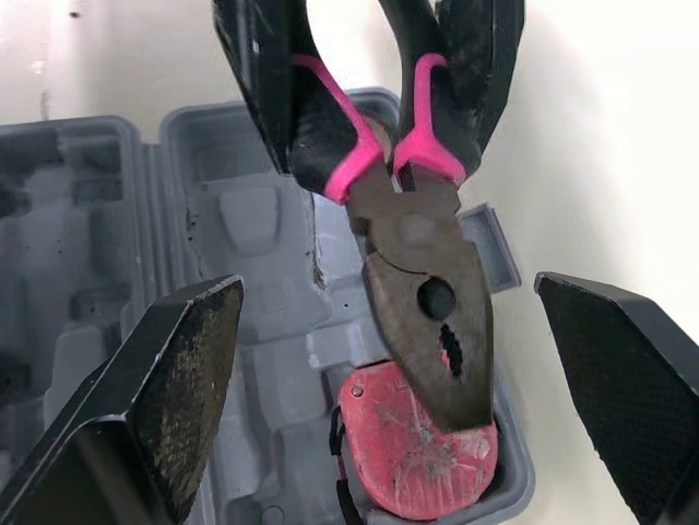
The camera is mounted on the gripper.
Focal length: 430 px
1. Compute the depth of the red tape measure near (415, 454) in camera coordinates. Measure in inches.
Approximately 6.2 in.
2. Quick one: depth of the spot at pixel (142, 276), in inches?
Around 6.6 in.
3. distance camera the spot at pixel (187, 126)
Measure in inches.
That's 7.6 in.
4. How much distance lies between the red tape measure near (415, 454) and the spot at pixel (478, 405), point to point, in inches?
Estimated: 3.5 in.
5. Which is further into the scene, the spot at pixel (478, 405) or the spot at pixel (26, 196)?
I think the spot at pixel (26, 196).
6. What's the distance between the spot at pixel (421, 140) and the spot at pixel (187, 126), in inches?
5.3 in or so.
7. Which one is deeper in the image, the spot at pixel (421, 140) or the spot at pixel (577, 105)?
The spot at pixel (577, 105) is more distant.
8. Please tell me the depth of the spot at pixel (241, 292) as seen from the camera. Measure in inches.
4.1 in from the camera.
